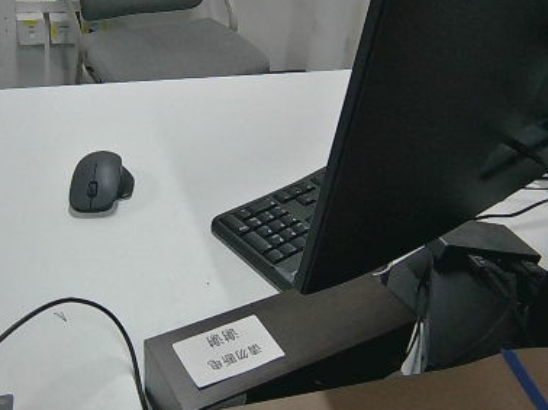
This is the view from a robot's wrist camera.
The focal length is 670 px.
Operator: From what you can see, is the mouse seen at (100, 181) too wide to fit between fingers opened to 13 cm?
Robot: nope
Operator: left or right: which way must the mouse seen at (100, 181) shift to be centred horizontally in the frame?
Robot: right
